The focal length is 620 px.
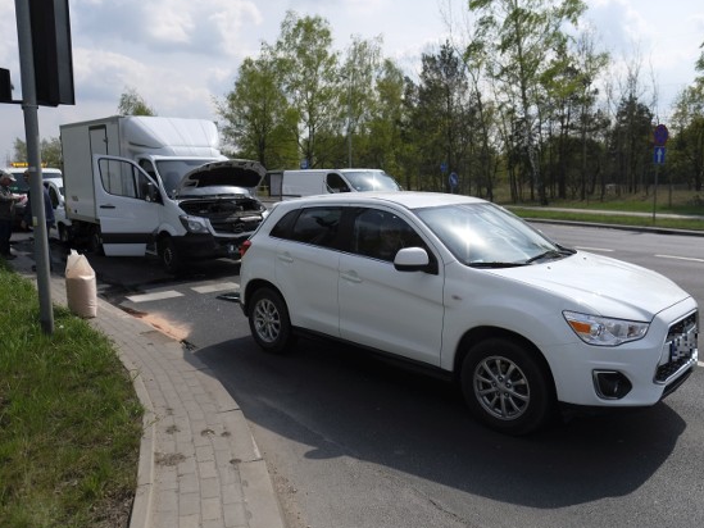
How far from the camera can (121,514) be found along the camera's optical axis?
320 cm

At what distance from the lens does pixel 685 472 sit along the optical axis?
152 inches

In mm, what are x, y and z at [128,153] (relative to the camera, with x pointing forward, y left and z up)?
(12345, 4412, 2194)

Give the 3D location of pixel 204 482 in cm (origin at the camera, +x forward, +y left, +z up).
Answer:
(357, 85, -125)

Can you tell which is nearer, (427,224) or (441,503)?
(441,503)

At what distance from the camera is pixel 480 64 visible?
120 ft

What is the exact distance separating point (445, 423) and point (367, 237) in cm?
173

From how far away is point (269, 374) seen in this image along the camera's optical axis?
5906 mm

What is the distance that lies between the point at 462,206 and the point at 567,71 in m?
36.3

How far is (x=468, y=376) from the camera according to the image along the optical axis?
4.53 m

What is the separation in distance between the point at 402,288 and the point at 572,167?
1825 inches

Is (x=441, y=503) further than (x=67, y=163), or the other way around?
(x=67, y=163)

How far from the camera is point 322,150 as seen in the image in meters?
44.6

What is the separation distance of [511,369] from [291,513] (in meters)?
1.78

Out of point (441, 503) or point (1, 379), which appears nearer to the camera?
point (441, 503)

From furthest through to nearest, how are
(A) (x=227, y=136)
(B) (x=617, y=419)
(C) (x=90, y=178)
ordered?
(A) (x=227, y=136) > (C) (x=90, y=178) > (B) (x=617, y=419)

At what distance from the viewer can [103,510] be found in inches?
127

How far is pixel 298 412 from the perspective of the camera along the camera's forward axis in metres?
4.98

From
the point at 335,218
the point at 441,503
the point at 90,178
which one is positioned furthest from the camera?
the point at 90,178

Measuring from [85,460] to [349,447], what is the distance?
66.2 inches

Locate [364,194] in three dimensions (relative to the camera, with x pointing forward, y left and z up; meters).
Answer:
(5.94, -0.12, 0.67)

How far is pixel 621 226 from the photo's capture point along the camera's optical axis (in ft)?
72.1

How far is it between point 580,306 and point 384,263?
5.61ft
